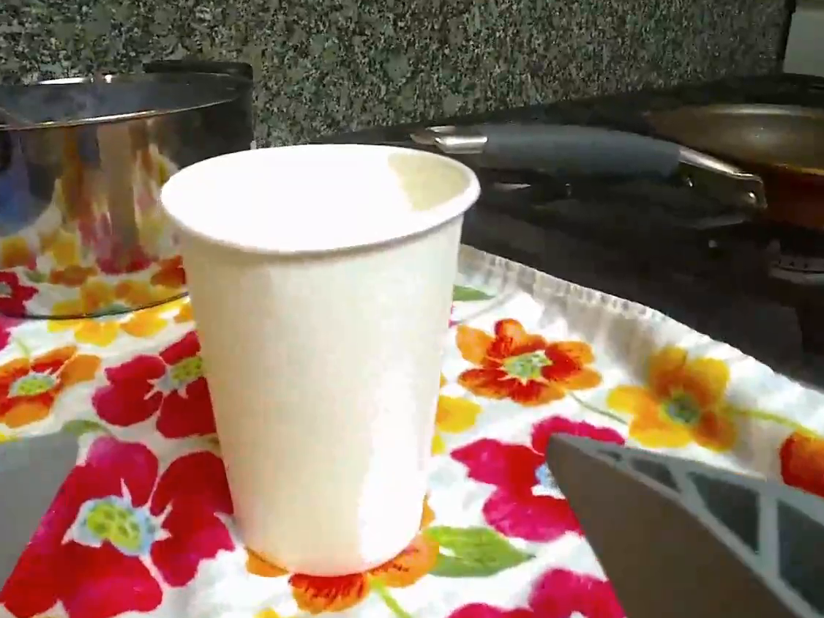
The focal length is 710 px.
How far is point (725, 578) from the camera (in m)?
0.07
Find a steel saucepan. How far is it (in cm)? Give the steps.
Location: (40, 195)
Edge pixels: (31, 84), (53, 315)
Size in pixels = √((53 - 31)² + (315 - 84)²) = 232 px
Real size ≈ 11.9 cm
Distance from the camera = focal length × real size / size in pixels = 710 × 11.9 / 232 = 36.4 cm
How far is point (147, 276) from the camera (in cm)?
36.4
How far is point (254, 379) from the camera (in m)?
0.17
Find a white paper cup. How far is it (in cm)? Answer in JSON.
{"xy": [320, 251], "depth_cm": 14.6}
